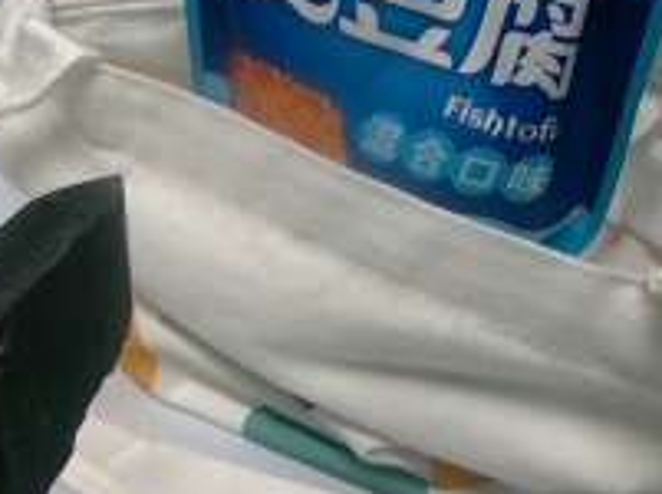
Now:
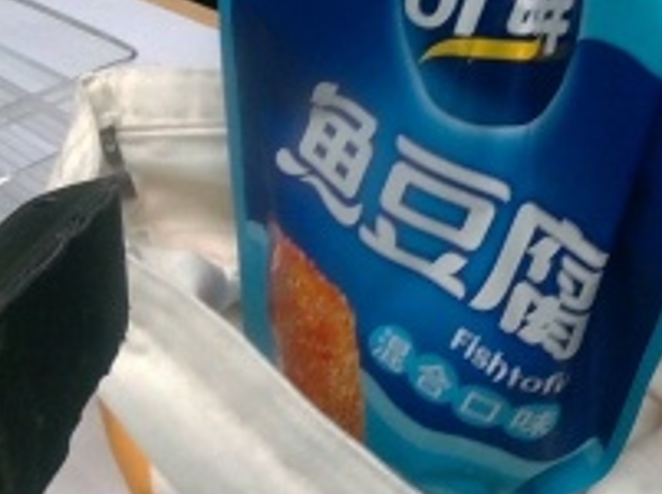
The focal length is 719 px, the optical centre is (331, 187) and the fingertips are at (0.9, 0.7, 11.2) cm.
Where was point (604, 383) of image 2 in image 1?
[593, 122]
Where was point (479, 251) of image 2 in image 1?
[461, 20]
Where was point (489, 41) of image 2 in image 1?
out of view
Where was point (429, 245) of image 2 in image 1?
[412, 22]
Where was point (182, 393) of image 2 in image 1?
[175, 201]
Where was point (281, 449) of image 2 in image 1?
[292, 221]
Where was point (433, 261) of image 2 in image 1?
[417, 39]
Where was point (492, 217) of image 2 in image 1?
out of view
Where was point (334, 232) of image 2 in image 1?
[311, 34]
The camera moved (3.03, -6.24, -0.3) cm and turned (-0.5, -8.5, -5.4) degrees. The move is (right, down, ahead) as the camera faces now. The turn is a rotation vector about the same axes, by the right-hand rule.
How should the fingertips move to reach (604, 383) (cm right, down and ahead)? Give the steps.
Match in image 1: (593, 122)
Lens distortion: small
Corrected for the turn = (593, 122) rotated by (0.5, 8.5, 5.4) degrees = (728, 143)
Disparity in y = 143 − 383 = -240 px
Pixels from centre = 143 − 187 = -44 px
Depth = (focal length × move down − pixels from centre × move ahead) / disparity = (719 × (-6.24) − (-44) × (-0.3)) / (-240) = (-4486.56 − 13.2) / (-240) = -4499.76 / (-240) = 18.7 cm
Right of the camera = (x − centre x) × depth / focal length = (604 − 331) × 18.7 / 719 = 7.1 cm
Down from the camera = (y − centre y) × depth / focal length = (383 − 187) × 18.7 / 719 = 5.1 cm
Offset = (right, down, depth) − fingertips = (7.1, 5.1, 18.7) − (0.9, 0.7, 11.2) = (6.2, 4.4, 7.5) cm
Between the fingers? no
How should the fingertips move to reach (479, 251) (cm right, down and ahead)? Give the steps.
Match in image 1: (461, 20)
Lens distortion: small
Corrected for the turn = (461, 20) rotated by (0.5, 8.5, 5.4) degrees = (592, 25)
Disparity in y = 25 − 251 = -226 px
Pixels from centre = 25 − 187 = -162 px
Depth = (focal length × move down − pixels from centre × move ahead) / disparity = (719 × (-6.24) − (-162) × (-0.3)) / (-226) = (-4486.56 − 48.6) / (-226) = -4535.16 / (-226) = 20.1 cm
Right of the camera = (x − centre x) × depth / focal length = (479 − 331) × 20.1 / 719 = 4.1 cm
Down from the camera = (y − centre y) × depth / focal length = (251 − 187) × 20.1 / 719 = 1.8 cm
Offset = (right, down, depth) − fingertips = (4.1, 1.8, 20.1) − (0.9, 0.7, 11.2) = (3.2, 1.1, 8.9) cm
Between the fingers? no
